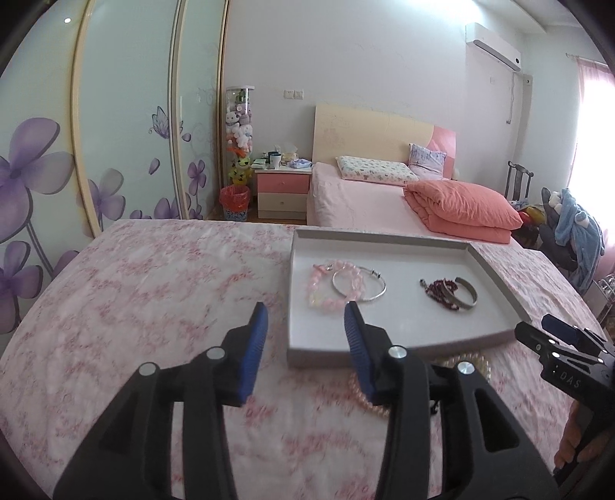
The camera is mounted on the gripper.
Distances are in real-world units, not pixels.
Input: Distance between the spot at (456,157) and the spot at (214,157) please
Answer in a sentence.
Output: The distance is about 245.4 centimetres.
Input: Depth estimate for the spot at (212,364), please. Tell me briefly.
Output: Around 6.6 centimetres.
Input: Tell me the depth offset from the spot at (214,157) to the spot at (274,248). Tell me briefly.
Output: About -151.5 centimetres.
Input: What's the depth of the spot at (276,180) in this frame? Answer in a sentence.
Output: I'd say 185.5 centimetres.
